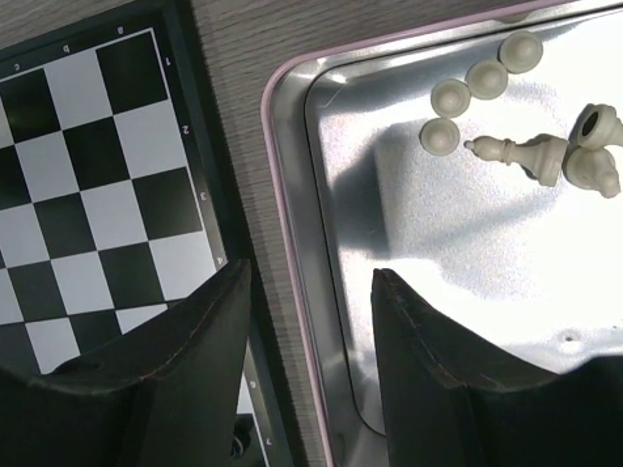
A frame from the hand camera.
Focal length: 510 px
> left or right: which way should the board @ (100, 213) move to be centred horizontally in the shot?
[a] left [b] right
[b]
> which way from the metal tray @ (566, 275) is the gripper in the image, left or right?
[a] left [b] right
[a]
